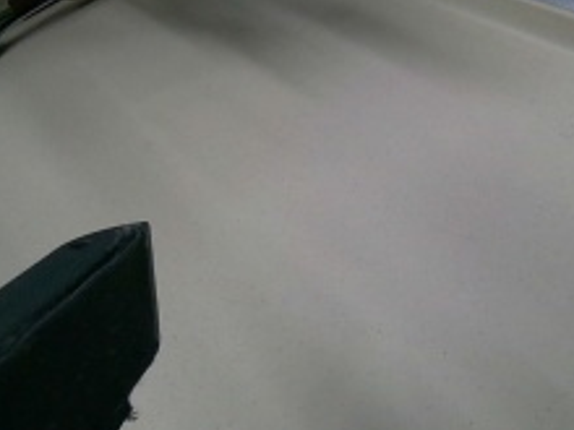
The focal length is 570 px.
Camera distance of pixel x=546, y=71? 18.4 centimeters
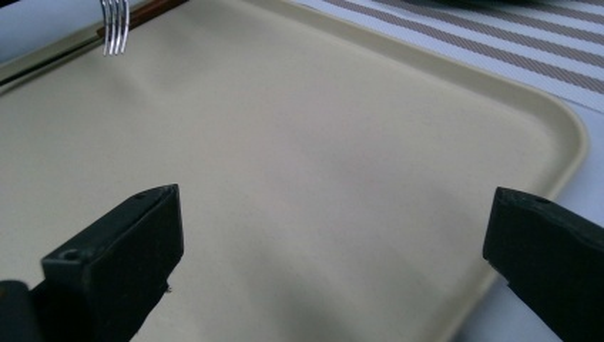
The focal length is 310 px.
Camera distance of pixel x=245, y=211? 15.3 centimeters
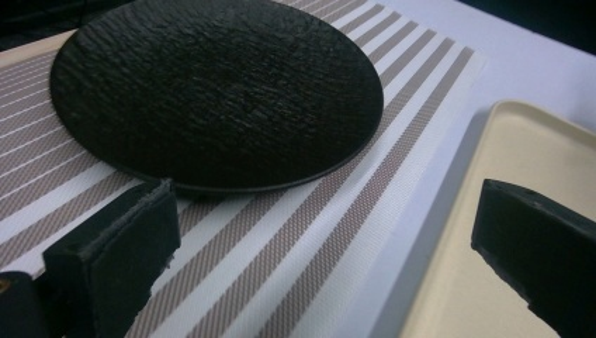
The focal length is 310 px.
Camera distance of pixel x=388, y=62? 28.6 centimeters
